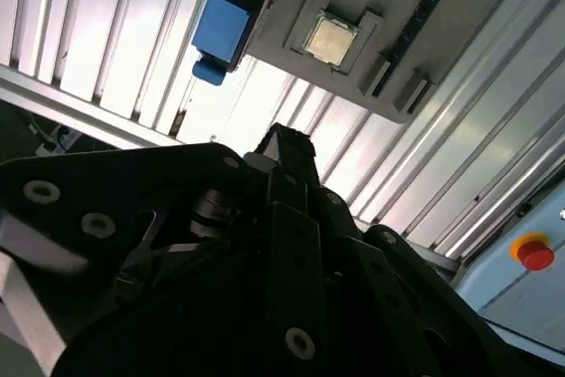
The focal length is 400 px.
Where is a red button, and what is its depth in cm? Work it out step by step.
Pixel: (535, 255)
Edges: (524, 244), (547, 267)
Apparent span = √((547 − 524)² + (267 − 244)²) = 33 px
Actual span ≈ 3.0 cm
Depth = focal length × actual span ÷ apparent span = 400 × 3.0 ÷ 33 = 36.4 cm
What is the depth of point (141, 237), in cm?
9.3
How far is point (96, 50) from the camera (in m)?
0.359
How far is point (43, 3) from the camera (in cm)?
34.0
